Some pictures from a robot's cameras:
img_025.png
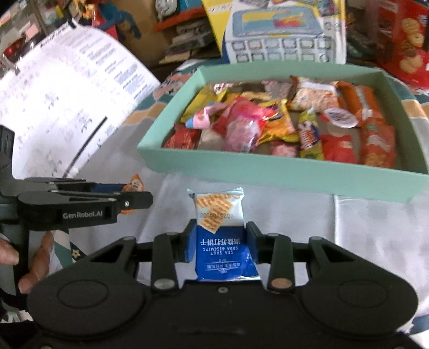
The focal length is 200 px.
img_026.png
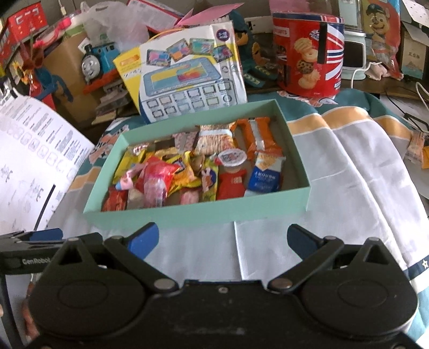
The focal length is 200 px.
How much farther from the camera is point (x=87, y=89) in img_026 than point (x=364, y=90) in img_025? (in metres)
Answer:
0.323 m
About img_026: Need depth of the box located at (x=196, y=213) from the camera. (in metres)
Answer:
0.275 m
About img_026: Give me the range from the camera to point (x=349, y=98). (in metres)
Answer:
0.433 m
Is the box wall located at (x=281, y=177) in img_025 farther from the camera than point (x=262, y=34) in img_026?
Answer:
No
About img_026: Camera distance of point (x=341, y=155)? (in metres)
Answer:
0.322 m
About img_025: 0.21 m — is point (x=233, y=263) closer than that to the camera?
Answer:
Yes
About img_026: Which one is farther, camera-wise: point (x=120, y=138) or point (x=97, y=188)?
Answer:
Point (x=120, y=138)
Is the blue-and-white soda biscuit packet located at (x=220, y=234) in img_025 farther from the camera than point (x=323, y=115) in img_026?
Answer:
No
